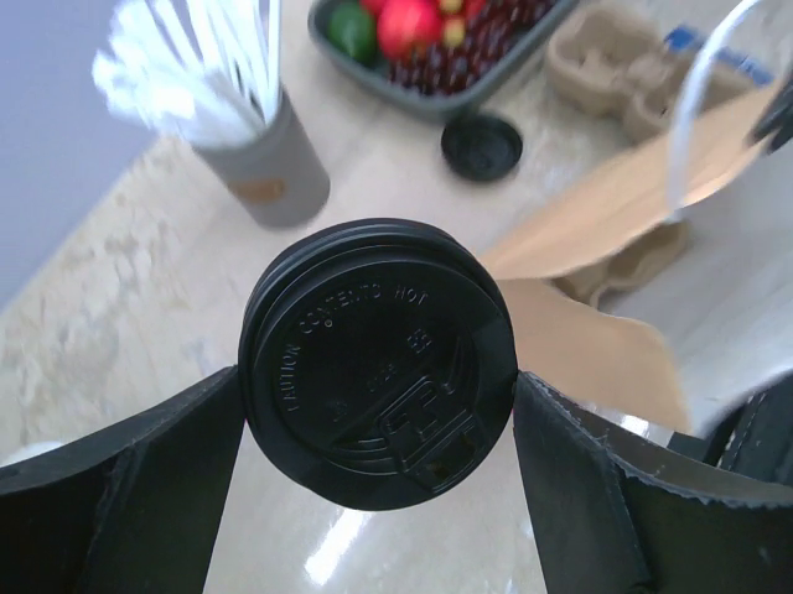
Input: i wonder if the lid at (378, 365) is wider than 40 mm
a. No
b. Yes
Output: b
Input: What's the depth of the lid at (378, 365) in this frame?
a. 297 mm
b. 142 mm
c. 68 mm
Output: b
